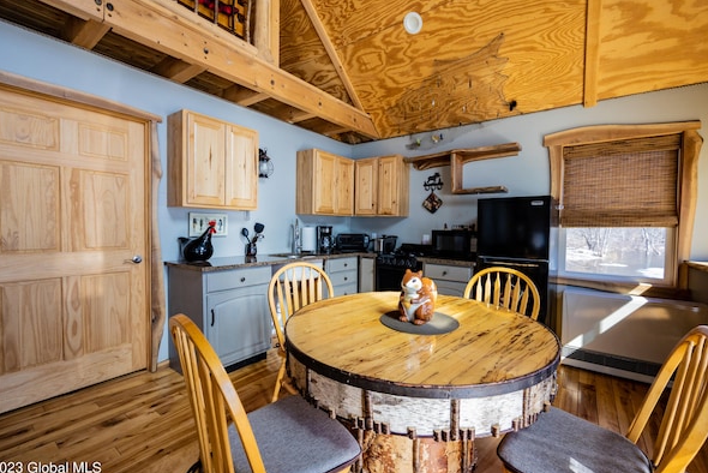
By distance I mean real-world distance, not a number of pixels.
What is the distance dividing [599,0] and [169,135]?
138 inches

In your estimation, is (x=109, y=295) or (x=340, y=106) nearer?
(x=109, y=295)

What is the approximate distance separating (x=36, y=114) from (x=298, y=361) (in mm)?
2432

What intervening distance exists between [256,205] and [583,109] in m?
3.26

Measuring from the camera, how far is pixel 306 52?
3568mm

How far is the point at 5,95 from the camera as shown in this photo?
2.00 m

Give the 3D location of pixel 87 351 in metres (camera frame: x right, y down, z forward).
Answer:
(-1.93, 0.83, 2.37)

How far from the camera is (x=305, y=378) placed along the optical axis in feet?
3.54

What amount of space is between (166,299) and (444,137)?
3.38 metres

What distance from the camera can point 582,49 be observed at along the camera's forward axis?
2.61 metres

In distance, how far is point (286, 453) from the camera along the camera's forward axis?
41.6 inches

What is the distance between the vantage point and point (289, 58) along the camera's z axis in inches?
146

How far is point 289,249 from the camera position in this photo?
3.88m

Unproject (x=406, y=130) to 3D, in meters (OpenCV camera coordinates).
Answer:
(0.67, -1.36, 4.04)

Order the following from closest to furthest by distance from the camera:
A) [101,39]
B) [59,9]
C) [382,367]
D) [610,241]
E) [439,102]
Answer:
1. [382,367]
2. [59,9]
3. [101,39]
4. [610,241]
5. [439,102]

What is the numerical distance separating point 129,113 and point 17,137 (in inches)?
25.8

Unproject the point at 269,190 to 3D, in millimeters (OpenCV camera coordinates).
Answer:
(-948, -524, 3621)

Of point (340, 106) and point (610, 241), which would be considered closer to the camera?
point (610, 241)

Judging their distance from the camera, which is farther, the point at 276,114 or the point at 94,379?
the point at 276,114

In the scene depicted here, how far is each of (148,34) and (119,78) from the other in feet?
1.91

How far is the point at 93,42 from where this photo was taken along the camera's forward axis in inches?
84.7

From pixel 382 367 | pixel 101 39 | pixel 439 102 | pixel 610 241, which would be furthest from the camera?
pixel 439 102

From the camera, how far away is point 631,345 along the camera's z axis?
251 cm
